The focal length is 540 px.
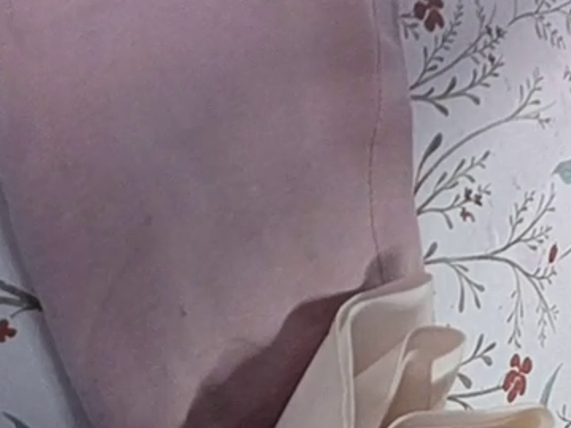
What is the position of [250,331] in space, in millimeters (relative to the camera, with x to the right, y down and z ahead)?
(-7, 22, 101)

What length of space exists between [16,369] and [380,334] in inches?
2.82

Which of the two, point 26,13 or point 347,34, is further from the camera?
point 347,34

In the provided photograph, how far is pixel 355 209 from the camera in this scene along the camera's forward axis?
0.387 ft

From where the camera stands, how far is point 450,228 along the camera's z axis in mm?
148

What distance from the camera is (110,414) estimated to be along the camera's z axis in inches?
3.43

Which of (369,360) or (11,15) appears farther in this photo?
(369,360)

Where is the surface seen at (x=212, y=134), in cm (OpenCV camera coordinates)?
(-1.3, -1.5, 9.9)

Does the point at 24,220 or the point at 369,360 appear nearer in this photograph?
the point at 24,220

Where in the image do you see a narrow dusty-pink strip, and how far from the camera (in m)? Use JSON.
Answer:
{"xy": [185, 182], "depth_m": 0.095}

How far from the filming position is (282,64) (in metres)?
0.109

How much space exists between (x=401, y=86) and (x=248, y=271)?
0.205 feet

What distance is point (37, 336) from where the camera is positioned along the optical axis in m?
0.084

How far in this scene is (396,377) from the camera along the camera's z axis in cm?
10.2

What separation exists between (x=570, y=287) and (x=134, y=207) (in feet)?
0.576

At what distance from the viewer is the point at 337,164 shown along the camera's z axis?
11.6cm

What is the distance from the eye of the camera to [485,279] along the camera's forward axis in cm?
15.8
